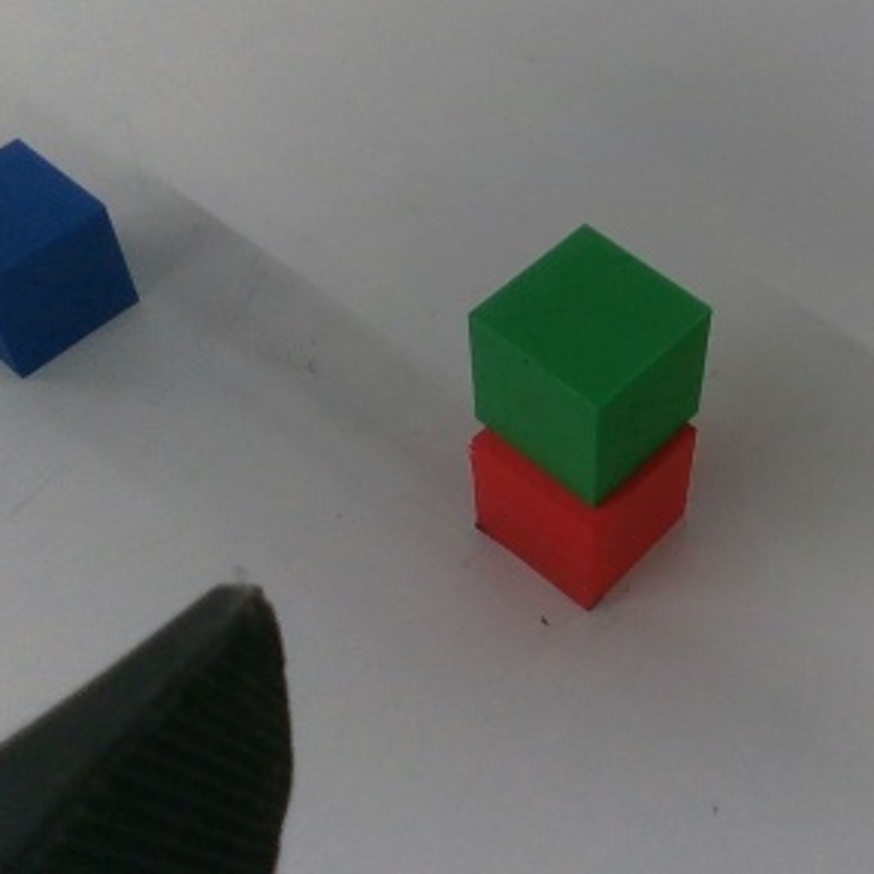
How wide does the hand have to open to take the green cube near (591, 331)? Reply in plain English.
The breadth of the green cube near (591, 331) is about 67 mm.
The green cube near (591, 331) or the blue cube near (7, 228): which one is nearer the camera? Reply in plain English.
Of the blue cube near (7, 228) and the green cube near (591, 331), the one nearer the lens is the green cube.
